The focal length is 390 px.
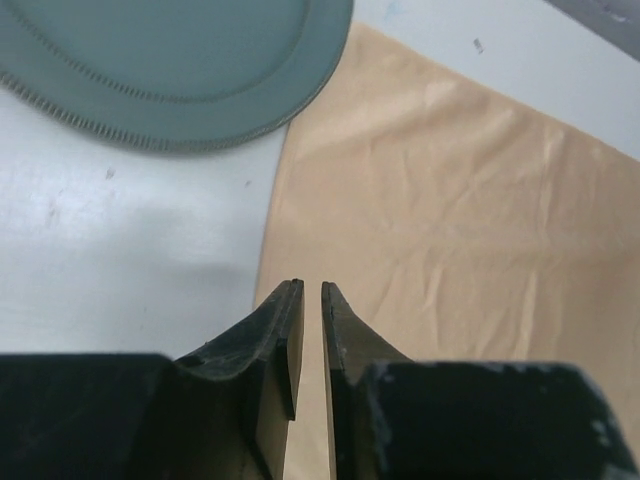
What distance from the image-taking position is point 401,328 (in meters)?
0.290

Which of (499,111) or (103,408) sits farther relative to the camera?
(499,111)

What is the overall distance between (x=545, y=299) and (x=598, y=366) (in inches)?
4.37

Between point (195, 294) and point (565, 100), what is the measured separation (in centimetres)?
36.9

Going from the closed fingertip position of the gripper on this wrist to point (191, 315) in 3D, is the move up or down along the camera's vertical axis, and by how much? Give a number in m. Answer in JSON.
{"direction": "down", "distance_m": 0.026}

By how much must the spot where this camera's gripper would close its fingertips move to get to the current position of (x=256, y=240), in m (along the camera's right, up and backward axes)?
(-0.037, 0.018, -0.094)

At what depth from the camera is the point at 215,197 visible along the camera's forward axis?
23.2cm

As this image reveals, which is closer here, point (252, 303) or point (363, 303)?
point (252, 303)

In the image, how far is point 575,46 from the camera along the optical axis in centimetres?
36.9

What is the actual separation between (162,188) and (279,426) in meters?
0.165

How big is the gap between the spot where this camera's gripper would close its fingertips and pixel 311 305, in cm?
11.3

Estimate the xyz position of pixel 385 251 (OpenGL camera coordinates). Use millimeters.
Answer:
(44, -6, -283)

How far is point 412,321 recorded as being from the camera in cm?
29.4

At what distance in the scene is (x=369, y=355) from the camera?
0.254 ft

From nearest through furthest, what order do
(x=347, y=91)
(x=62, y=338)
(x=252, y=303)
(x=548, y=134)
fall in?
(x=62, y=338) < (x=252, y=303) < (x=347, y=91) < (x=548, y=134)

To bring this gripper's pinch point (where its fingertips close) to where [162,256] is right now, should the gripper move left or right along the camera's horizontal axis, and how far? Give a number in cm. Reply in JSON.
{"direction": "left", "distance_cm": 8.7}

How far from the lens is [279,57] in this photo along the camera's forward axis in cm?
23.6

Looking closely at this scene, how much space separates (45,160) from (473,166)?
28.9 centimetres

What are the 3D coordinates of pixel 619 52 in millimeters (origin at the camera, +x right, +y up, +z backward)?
(303, 196, -398)

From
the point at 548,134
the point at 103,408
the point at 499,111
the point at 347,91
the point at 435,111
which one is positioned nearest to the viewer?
the point at 103,408

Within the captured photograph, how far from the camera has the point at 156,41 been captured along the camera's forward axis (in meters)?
0.211

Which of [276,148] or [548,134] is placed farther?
[548,134]

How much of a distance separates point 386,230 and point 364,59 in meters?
0.121

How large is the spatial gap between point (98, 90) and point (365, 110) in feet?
0.537

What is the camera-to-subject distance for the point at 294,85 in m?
0.234

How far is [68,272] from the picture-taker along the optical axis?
0.202m

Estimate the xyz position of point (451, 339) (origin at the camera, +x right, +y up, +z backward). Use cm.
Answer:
(10.1, -7.6, -31.0)
